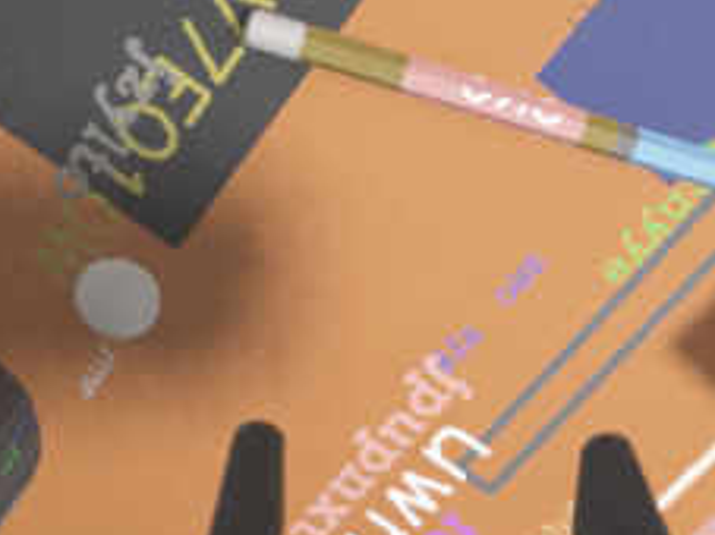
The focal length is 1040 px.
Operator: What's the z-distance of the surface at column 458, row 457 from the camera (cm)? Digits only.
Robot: 26.7
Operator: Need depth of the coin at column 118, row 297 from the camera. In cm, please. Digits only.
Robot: 25.5
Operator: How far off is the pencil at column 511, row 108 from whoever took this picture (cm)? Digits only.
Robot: 22.6
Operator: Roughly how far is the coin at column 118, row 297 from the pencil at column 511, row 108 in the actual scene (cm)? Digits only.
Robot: 10.6
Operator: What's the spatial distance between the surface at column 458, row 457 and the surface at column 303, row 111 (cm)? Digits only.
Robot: 9.7
